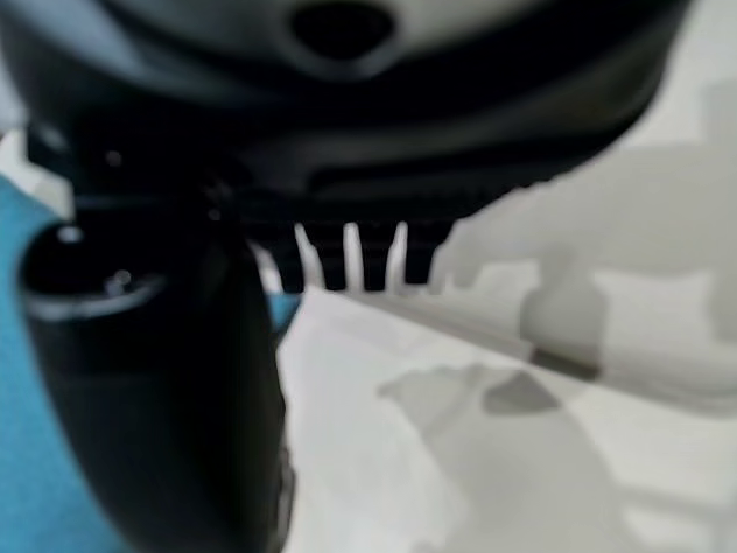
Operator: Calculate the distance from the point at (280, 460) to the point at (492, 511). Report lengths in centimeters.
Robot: 18.6
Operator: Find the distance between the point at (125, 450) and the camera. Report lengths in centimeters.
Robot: 6.4
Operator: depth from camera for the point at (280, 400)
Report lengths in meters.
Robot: 0.095
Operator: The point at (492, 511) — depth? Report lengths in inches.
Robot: 8.5
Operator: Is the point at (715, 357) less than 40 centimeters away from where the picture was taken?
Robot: yes
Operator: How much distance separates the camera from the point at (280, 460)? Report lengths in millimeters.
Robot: 95
